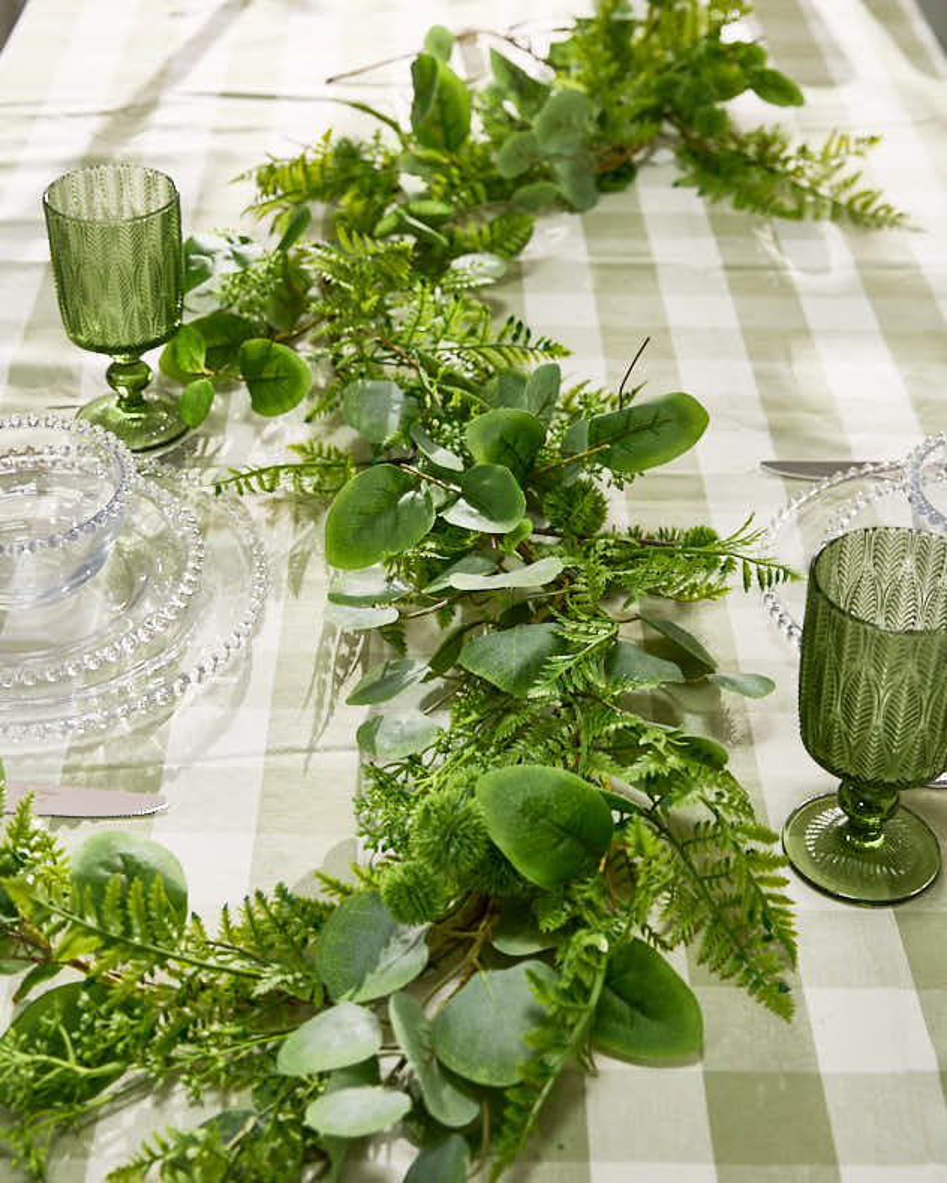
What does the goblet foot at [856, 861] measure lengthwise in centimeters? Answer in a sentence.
Taking its longest dimension, the goblet foot at [856, 861] measures about 7.8 centimeters.
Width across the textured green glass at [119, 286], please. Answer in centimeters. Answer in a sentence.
The textured green glass at [119, 286] is approximately 7.5 centimeters in width.
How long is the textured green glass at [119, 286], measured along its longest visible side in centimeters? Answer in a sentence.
The real-world length of the textured green glass at [119, 286] comes to approximately 16.8 centimeters.
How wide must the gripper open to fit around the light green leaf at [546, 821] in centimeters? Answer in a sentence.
A gripper closing on the light green leaf at [546, 821] needs an opening of about 4.8 centimeters.
